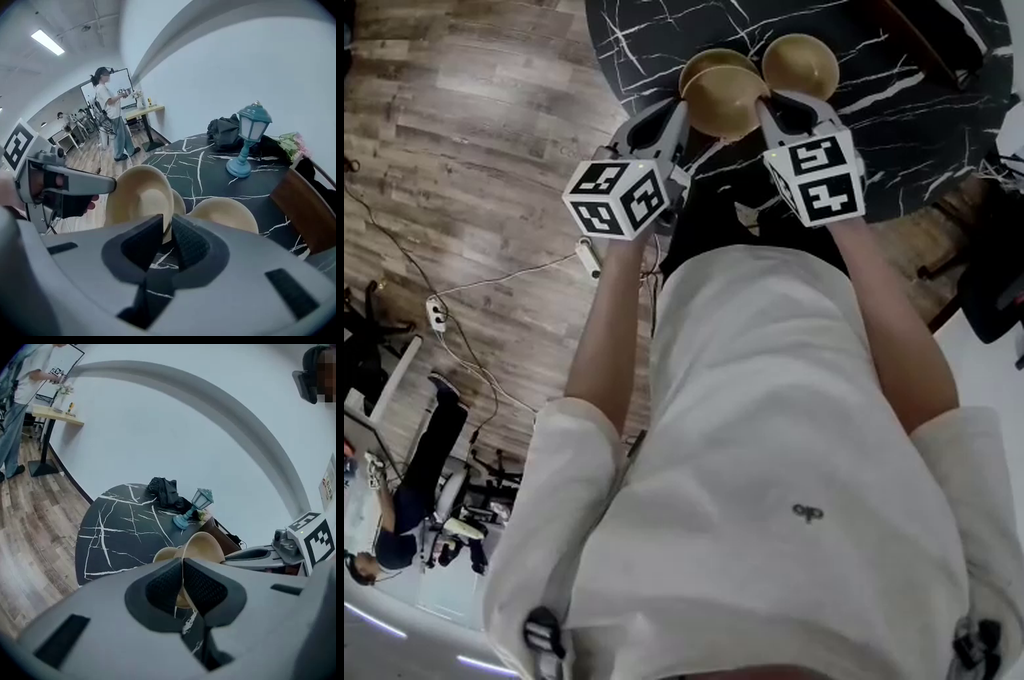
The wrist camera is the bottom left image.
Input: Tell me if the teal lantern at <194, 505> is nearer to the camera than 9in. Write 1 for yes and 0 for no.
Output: 0
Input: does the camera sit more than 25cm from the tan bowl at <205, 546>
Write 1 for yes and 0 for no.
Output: 0
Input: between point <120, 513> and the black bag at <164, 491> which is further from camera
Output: The black bag at <164, 491> lies farther out.
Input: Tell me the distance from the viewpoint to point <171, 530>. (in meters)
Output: I'd say 0.344m.
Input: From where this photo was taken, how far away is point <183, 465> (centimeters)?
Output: The depth is 66.0cm.
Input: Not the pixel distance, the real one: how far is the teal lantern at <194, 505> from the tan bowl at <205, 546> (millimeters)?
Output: They're about 217mm apart.
